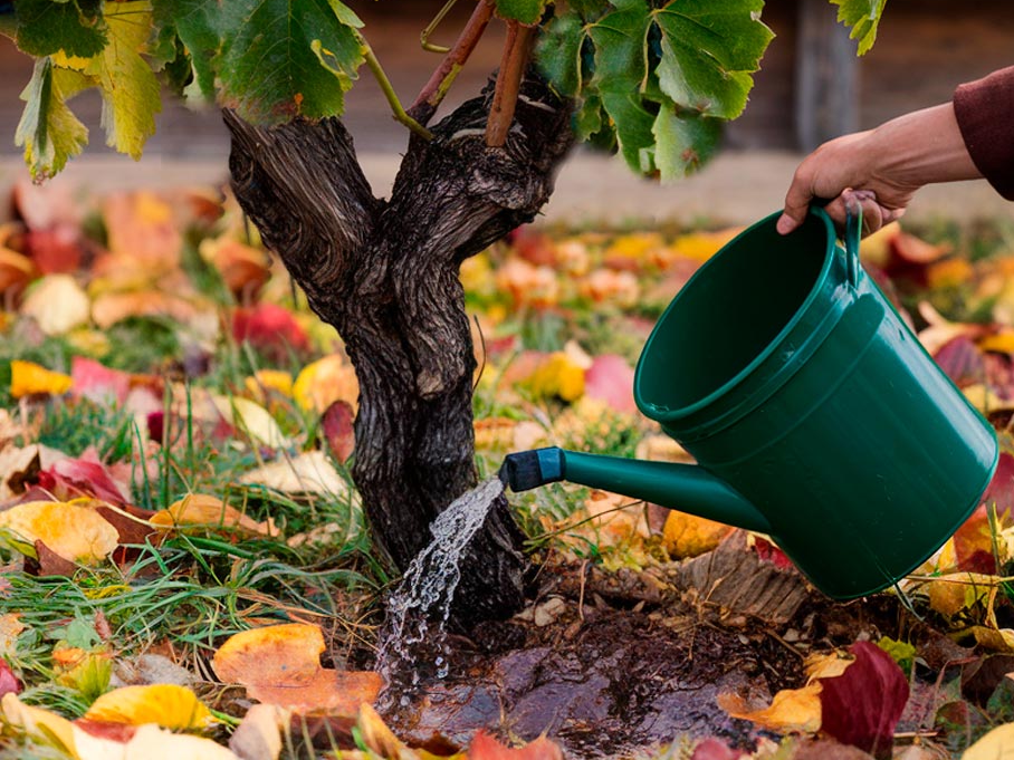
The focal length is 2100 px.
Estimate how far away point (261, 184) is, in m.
1.514
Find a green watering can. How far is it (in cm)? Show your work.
Location: (799, 413)
Opposite edges: (648, 339), (979, 500)
Size in the image = sqrt((979 - 648)^2 + (500 - 339)^2) = 368 px
Actual size: about 25.1 cm
Distance = focal length * actual size / size in the image = 2100 * 25.1 / 368 = 143.2 cm
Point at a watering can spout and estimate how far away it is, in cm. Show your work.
Location: (635, 482)
Opposite edges: (506, 458), (765, 518)
Size in the image = sqrt((765 - 506)^2 + (518 - 458)^2) = 266 px
Actual size: about 18.5 cm
Distance = focal length * actual size / size in the image = 2100 * 18.5 / 266 = 146.1 cm
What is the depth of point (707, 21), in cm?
133.6
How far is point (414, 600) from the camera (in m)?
1.544
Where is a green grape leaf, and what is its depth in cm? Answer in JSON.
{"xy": [262, 19], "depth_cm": 132.0}
